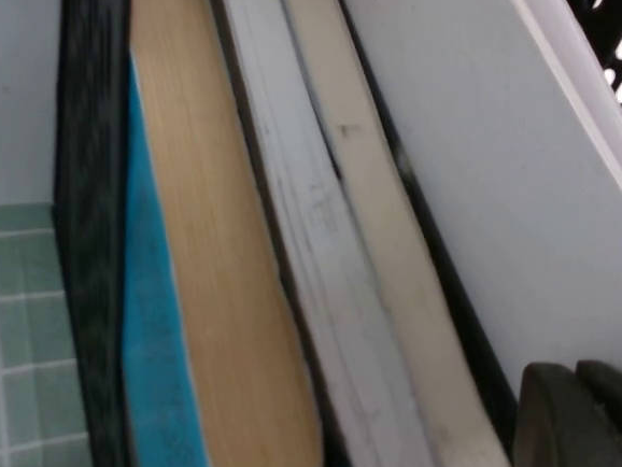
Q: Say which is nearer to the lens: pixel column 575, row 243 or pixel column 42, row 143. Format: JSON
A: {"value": "pixel column 575, row 243"}
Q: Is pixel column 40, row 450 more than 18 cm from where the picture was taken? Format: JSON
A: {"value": true}
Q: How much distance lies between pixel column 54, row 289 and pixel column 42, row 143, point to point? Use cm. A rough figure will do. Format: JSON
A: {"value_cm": 9}
